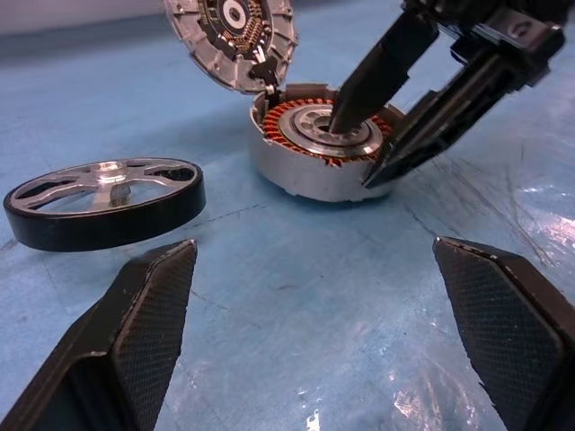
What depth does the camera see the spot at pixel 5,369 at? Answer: about 150 mm
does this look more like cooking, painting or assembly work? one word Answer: Assembly
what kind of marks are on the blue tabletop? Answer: Scratches and scuffs
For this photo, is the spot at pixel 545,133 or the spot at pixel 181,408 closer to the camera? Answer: the spot at pixel 181,408
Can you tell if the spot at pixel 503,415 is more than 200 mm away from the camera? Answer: no
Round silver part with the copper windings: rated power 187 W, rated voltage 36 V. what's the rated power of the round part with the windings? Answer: Its rated power is 187 W.
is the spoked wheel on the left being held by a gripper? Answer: No, the spoked wheel is sitting on the table.
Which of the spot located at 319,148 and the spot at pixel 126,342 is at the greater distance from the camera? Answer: the spot located at 319,148
